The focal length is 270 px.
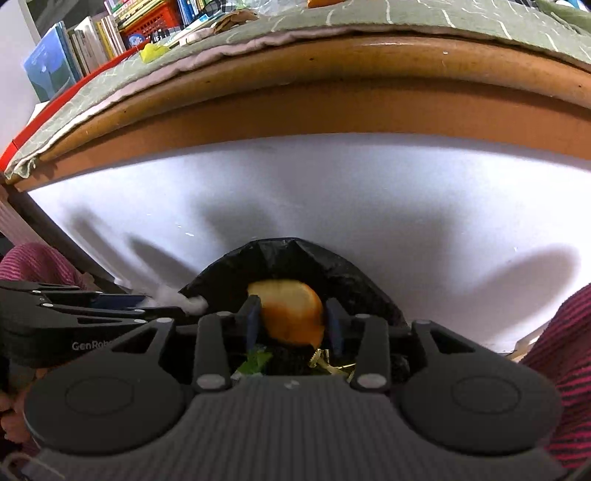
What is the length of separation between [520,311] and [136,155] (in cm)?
58.1

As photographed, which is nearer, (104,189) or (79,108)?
(79,108)

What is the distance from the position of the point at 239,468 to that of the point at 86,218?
0.659 metres

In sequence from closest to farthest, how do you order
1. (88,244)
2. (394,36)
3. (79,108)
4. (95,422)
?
(95,422) < (394,36) < (79,108) < (88,244)

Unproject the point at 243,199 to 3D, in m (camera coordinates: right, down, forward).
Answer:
(-0.053, -0.040, 0.299)

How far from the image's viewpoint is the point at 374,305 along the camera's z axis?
28.1 cm

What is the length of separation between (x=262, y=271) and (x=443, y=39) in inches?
12.80

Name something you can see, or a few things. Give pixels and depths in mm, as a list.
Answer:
- orange peel [290,313]: 130 mm
- table [369,59]: 114 mm
- yellow scrap [153,52]: 264 mm

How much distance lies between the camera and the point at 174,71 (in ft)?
0.487

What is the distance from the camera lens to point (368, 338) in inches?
3.03

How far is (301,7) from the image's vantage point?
22.2 cm

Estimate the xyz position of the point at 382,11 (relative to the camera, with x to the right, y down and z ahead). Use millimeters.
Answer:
(49, -120, 104)

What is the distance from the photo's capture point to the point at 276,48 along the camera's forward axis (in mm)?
125

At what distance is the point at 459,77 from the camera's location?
105mm

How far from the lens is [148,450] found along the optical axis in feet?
0.107

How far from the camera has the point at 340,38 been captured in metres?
0.112

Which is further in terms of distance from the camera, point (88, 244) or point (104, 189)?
point (88, 244)

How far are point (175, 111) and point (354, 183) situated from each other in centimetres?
16.4
